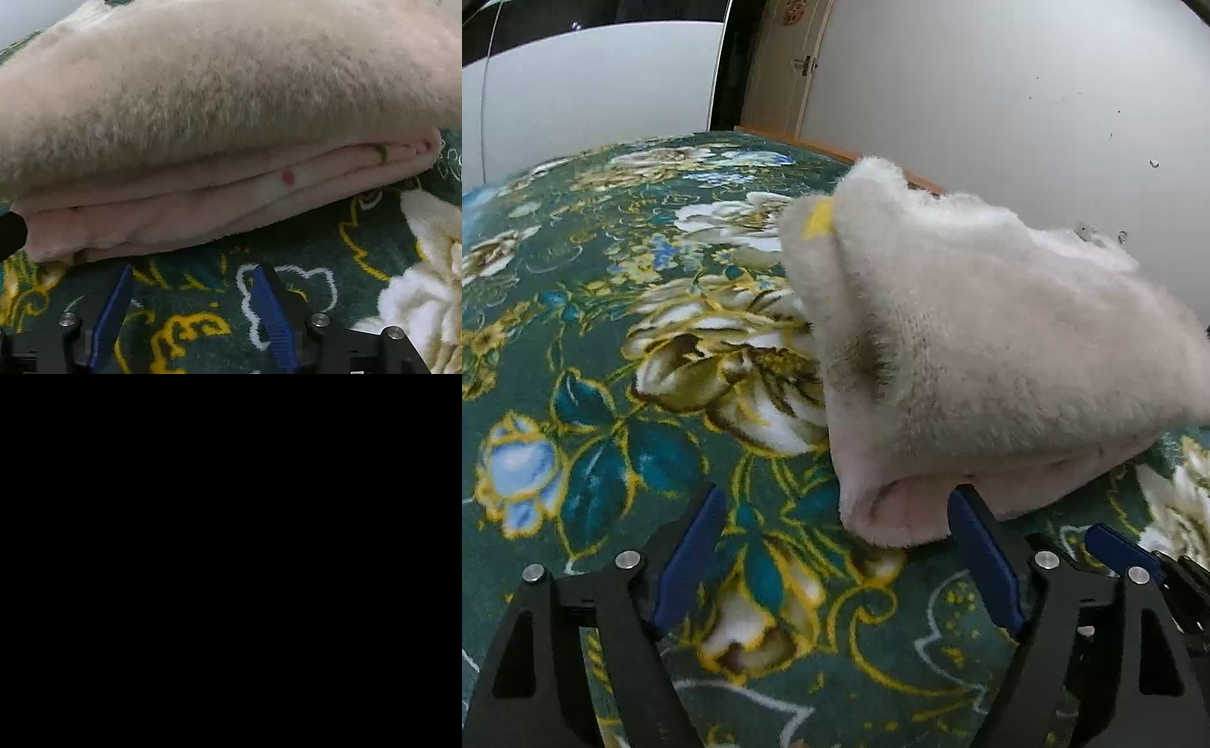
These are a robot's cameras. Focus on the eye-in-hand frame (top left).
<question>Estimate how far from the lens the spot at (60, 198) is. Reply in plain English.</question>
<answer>Looking through the camera, the spot at (60, 198) is about 4.5 inches away.</answer>
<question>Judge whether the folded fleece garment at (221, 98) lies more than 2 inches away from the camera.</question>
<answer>Yep</answer>
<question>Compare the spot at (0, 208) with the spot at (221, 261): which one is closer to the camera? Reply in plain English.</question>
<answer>Looking at the spot at (0, 208) and the spot at (221, 261), the camera sits closer to the spot at (221, 261).</answer>
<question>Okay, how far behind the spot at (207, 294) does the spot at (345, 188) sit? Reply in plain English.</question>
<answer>From the viewpoint, the spot at (345, 188) is farther than the spot at (207, 294) by approximately 0.9 inches.</answer>
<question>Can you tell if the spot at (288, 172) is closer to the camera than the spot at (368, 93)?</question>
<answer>Nope</answer>
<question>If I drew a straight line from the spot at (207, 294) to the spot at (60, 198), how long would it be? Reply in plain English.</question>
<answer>The Euclidean distance from the spot at (207, 294) to the spot at (60, 198) measures 3.6 inches.</answer>
